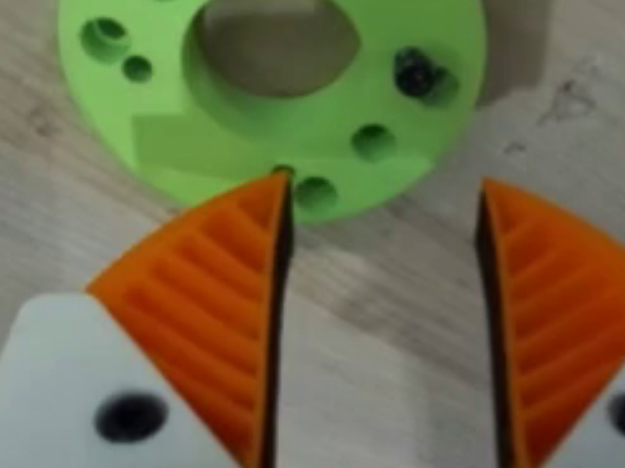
From the camera's point of view, how much farther is the spot at pixel x=8, y=183 than the small dark screw at x=418, y=67?

4.9 centimeters, approximately.

Tell me how far into the scene the spot at pixel x=211, y=153 sits, measured from the camera.

20.5 centimeters or so.

I'd like the distance from the camera to the spot at pixel x=525, y=244.

The depth is 16.5 centimeters.

What's the range from the camera to the spot at pixel x=140, y=451?

Its depth is about 12.8 centimeters.

How far is the small dark screw at x=418, y=67 away from the spot at pixel x=211, y=153?

Best guess: 5.0 centimeters.

What's the distance from my viewpoint to the spot at pixel x=287, y=145?

Its depth is about 20.4 centimeters.

